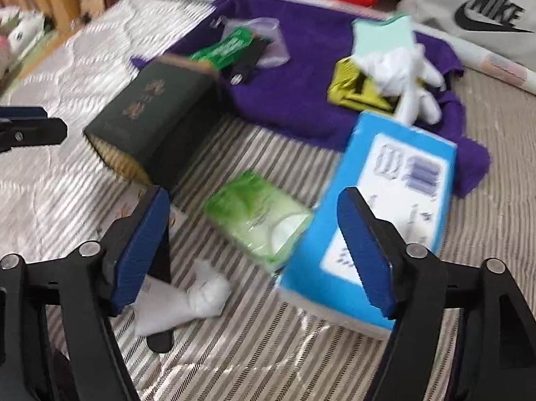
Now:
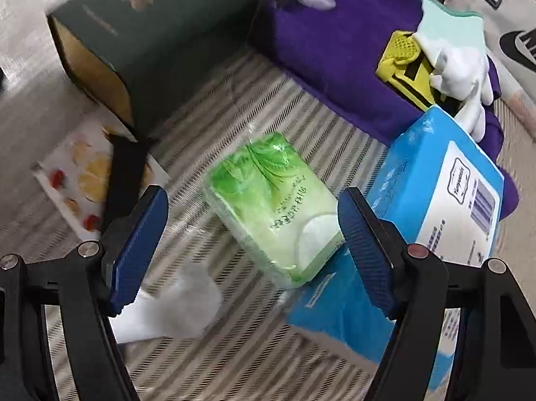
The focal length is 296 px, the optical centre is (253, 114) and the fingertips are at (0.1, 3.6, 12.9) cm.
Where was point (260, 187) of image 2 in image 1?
[238, 206]
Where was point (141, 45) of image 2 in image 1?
[143, 139]
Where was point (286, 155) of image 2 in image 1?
[256, 182]
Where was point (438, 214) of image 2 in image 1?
[367, 192]
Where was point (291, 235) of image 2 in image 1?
[264, 231]
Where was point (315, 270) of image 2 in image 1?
[285, 253]
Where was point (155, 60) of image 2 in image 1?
[153, 145]
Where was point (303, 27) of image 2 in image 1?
[254, 91]
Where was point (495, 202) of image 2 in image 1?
[442, 168]
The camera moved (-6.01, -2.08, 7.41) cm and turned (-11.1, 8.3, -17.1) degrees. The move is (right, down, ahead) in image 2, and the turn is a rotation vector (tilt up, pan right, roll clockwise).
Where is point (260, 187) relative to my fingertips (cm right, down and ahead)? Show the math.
In image 1: (238, 206)
Lens distortion: small
Without the rotation = (238, 206) rotated by (11.1, -8.3, 17.1) degrees = (178, 134)
Parallax in x = 178 - 260 = -82 px
Pixels from centre = 178 - 253 = -75 px
Depth = (focal length * move right - pixels from centre * move ahead) / parallax = (296 * (-6.01) - (-75) * 7.41) / (-82) = (-1778.96 - (-555.75)) / (-82) = -1223.21 / (-82) = 14.9 cm
Right of the camera = (x - centre x) * depth / focal length = (260 - 253) * 14.9 / 296 = 0.4 cm
Down from the camera = (y - centre y) * depth / focal length = (187 - 114) * 14.9 / 296 = 3.7 cm
From the fingertips = (right, down, depth) - fingertips = (0.4, 3.7, 14.9) - (0.1, 3.6, 12.9) = (0.3, 0.1, 2.0) cm
Between the fingers? no
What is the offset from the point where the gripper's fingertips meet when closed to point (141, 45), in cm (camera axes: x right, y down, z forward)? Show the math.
In image 1: (143, 139)
Lens distortion: small
Without the rotation = (143, 139) rotated by (11.1, -8.3, 17.1) degrees = (96, 39)
Parallax in x = 96 - 141 = -45 px
Pixels from centre = 96 - 253 = -157 px
Depth = (focal length * move right - pixels from centre * move ahead) / parallax = (296 * (-6.01) - (-157) * 7.41) / (-45) = (-1778.96 - (-1163.37)) / (-45) = -615.59 / (-45) = 13.7 cm
Right of the camera ~ -5.6 cm
Down from the camera ~ -3.5 cm
From the fingertips = (right, down, depth) - fingertips = (-5.6, -3.5, 13.7) - (0.1, 3.6, 12.9) = (-5.7, -7.1, 0.8) cm
Between the fingers? no
